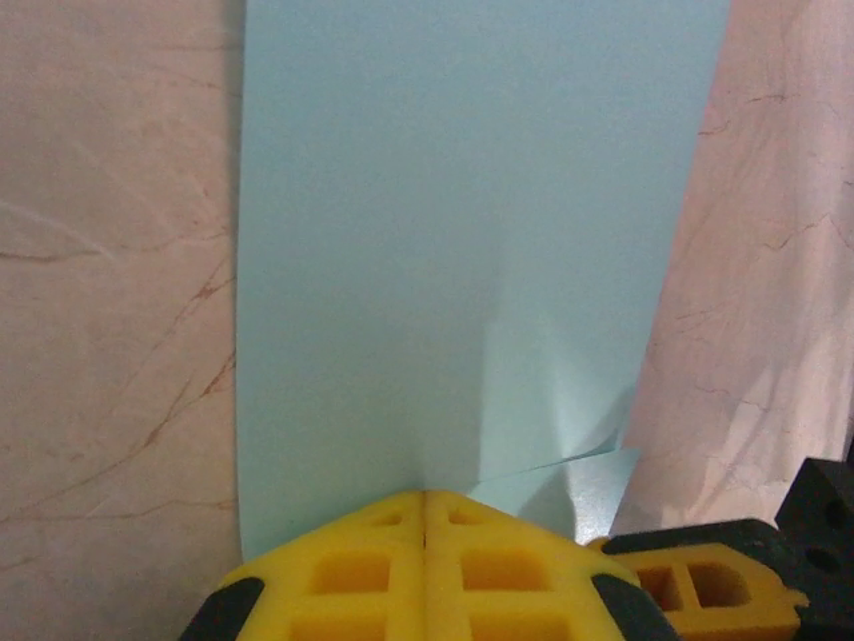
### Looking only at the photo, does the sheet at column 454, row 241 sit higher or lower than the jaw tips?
higher

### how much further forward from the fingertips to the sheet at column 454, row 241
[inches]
0.4 in

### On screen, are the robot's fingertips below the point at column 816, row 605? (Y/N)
N

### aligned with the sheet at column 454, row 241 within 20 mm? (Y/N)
N

